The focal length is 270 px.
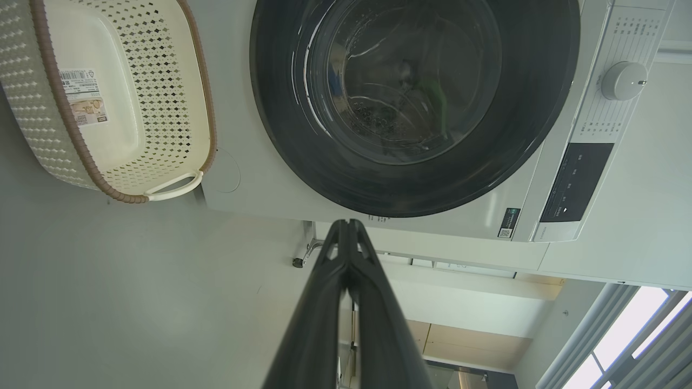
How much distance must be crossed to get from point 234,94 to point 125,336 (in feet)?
1.621

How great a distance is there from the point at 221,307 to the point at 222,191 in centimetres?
40.4

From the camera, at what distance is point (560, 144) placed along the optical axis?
40.6 centimetres

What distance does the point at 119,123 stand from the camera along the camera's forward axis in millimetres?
430

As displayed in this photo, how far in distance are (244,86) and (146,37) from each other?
15.9 cm

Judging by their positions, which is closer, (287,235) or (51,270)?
(51,270)

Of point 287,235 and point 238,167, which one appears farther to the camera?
point 287,235

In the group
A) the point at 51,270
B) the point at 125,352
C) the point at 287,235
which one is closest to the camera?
the point at 51,270

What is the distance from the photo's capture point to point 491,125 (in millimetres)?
414

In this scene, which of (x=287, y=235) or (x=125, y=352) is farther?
(x=287, y=235)

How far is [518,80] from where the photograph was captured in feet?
1.266

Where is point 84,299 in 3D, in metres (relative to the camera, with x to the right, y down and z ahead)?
(-0.414, 0.177, 0.401)

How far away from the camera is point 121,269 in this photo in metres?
0.464

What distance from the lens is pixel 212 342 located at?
742mm

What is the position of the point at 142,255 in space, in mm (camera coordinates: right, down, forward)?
(-393, 131, 506)

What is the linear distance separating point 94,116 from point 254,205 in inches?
12.03

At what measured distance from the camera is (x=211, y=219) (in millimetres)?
703

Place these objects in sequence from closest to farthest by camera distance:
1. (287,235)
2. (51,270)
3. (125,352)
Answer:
1. (51,270)
2. (125,352)
3. (287,235)

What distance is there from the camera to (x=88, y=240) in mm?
405

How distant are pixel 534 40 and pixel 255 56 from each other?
1.339 feet

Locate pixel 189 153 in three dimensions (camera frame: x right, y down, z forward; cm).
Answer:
(-26.9, -6.2, 45.6)

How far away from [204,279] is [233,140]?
1.324 feet

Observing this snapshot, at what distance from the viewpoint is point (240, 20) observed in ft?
1.391
